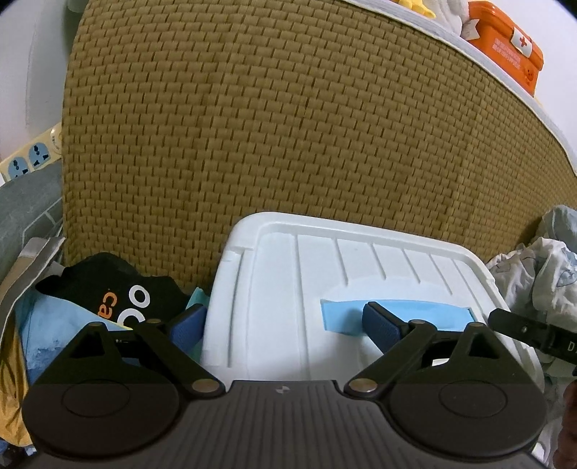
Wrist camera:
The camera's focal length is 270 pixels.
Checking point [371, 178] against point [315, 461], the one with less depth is point [315, 461].
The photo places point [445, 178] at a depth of 314 mm.
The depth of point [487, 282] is 203 mm.
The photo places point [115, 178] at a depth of 271 mm.
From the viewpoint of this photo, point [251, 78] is 241 mm away.
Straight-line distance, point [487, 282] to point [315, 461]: 250 mm.
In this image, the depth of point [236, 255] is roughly 170 mm.
